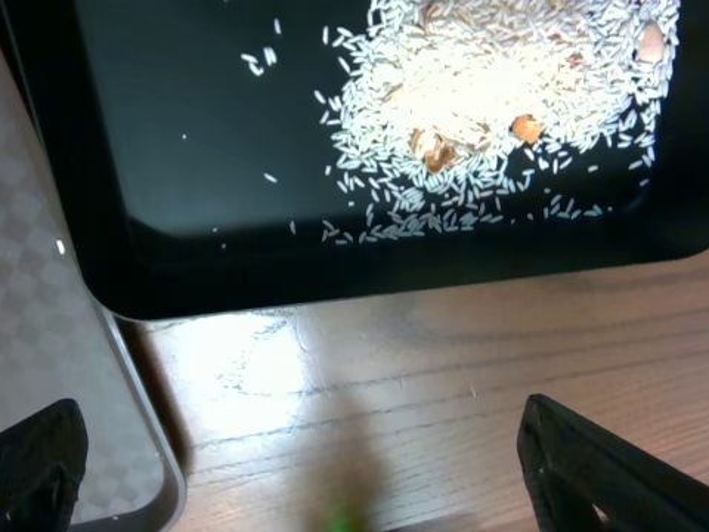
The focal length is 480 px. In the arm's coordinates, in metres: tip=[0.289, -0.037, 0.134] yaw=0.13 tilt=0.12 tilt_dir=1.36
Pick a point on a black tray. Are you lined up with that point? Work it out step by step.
Black tray: at (138, 86)
Where the gripper would land: (282, 243)
Error right in the image: about -0.062 m
Error up in the image: about 0.072 m
Image right, in the arm's axes = (cos(yaw), sin(yaw)) = (cos(0.13), sin(0.13)) = (0.992, 0.130)
Image up, in the arm's axes = (-sin(yaw), cos(yaw)) = (-0.130, 0.992)
Move = error right * image right + error up * image up = -0.062 * (0.992, 0.130) + 0.072 * (-0.130, 0.992) = (-0.071, 0.063) m
Target = tip + move = (0.289, -0.037) + (-0.071, 0.063) = (0.218, 0.026) m
Length of the move = sqrt((-0.071)^2 + 0.063^2) = 0.095 m
Lined up (within 0.02 m)? 0.095 >= 0.02, so no
